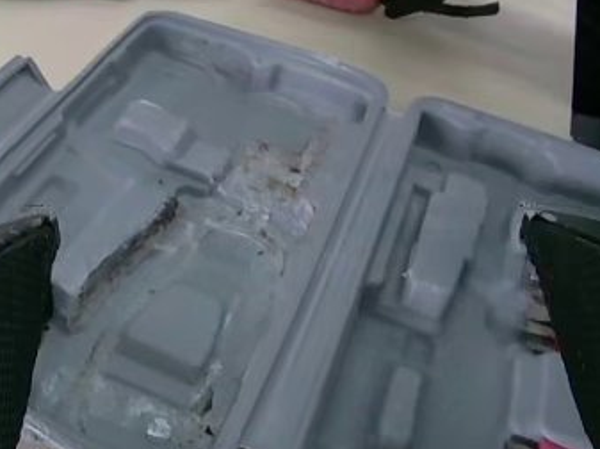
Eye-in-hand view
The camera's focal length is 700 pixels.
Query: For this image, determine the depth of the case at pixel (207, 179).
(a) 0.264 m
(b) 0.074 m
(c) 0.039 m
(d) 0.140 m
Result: (a)
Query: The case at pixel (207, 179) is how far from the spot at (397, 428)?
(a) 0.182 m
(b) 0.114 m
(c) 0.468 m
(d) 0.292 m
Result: (b)
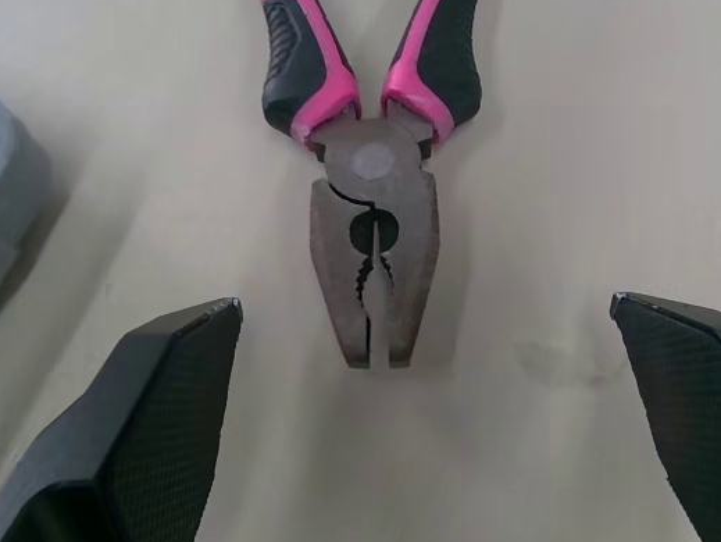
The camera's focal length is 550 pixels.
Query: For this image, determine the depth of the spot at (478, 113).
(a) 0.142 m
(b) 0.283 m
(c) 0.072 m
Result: (a)
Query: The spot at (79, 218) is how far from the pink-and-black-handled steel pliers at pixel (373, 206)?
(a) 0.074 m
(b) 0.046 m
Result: (a)
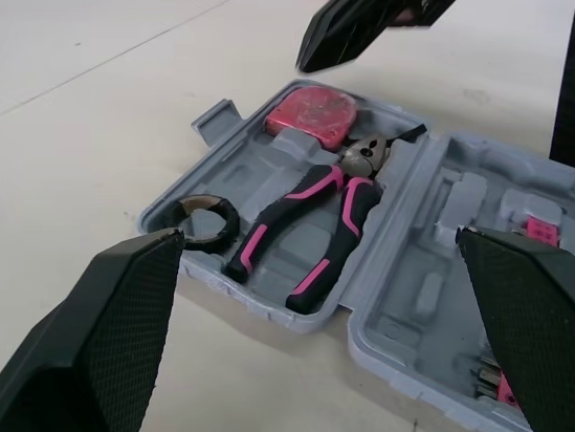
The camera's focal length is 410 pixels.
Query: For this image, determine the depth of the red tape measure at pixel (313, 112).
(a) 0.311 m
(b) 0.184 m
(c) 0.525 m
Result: (a)
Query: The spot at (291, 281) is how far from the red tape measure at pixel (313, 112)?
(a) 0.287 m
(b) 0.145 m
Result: (b)
